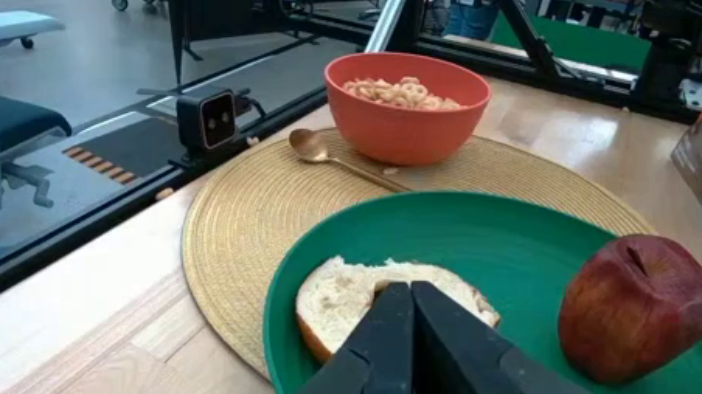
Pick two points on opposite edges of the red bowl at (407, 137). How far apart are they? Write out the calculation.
True span: about 12.6 cm
Edges: (331, 109), (483, 109)
Span in pixels = 483 - 331 = 152 px
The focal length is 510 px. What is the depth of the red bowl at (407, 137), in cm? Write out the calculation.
Depth = focal length * true span / span in pixels = 510 * 12.6 / 152 = 42.3 cm
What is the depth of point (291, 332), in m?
0.257
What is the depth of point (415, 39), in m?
0.792
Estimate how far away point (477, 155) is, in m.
0.500
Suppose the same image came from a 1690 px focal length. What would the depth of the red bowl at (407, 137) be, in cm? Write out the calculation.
Depth = focal length * true span / span in pixels = 1690 * 12.6 / 152 = 140.1 cm
